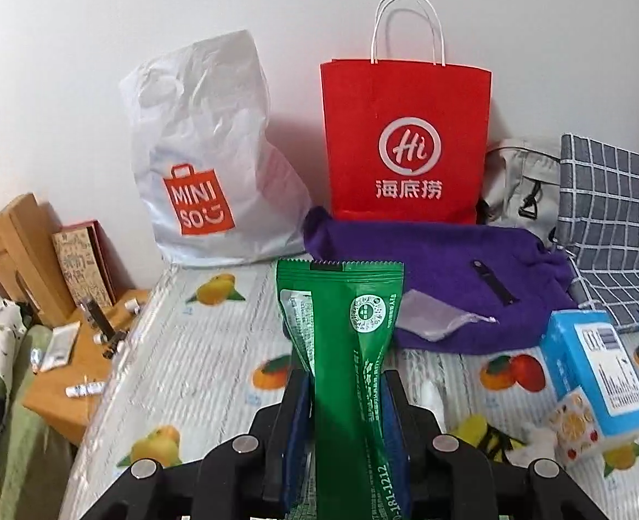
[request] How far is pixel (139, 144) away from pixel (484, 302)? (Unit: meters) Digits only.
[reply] 0.494
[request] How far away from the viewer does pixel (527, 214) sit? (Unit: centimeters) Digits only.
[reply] 45.7
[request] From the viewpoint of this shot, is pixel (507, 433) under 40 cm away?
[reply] Yes
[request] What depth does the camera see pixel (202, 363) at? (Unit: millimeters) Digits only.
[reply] 364
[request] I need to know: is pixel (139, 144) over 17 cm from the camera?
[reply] Yes
